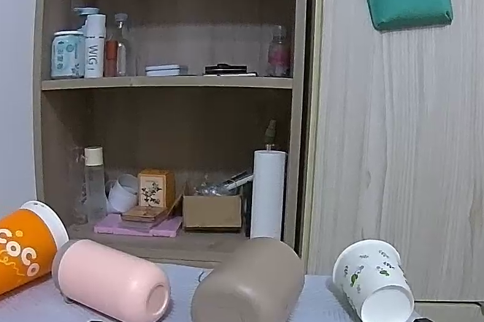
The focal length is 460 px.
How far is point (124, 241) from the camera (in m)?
0.862
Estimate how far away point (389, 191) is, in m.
0.718
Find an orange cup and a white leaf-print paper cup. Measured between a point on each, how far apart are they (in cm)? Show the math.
Orange cup: pixel (12, 251), depth: about 41.4 cm
White leaf-print paper cup: pixel (367, 271), depth: about 42.4 cm
Offset in the image plane: about 35.2 cm
Depth offset = 42.4 - 41.4 = 1.0 cm
Distance = sqrt(offset in the image plane^2 + depth offset^2) = sqrt(35.2^2 + 1.0^2) = 35.2 cm
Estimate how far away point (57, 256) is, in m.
0.416
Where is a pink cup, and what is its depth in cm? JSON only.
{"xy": [118, 284], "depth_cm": 38.6}
